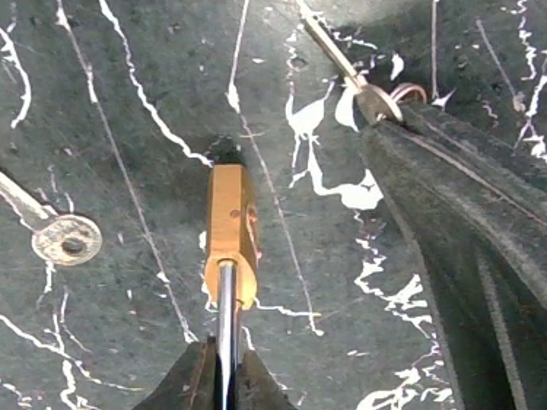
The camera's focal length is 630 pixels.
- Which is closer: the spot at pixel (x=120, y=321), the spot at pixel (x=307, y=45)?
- The spot at pixel (x=307, y=45).
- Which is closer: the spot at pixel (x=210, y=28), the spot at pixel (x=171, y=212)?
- The spot at pixel (x=210, y=28).
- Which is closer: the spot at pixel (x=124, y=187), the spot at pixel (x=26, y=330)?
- The spot at pixel (x=124, y=187).
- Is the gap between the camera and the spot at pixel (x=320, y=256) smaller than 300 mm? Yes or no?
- Yes.
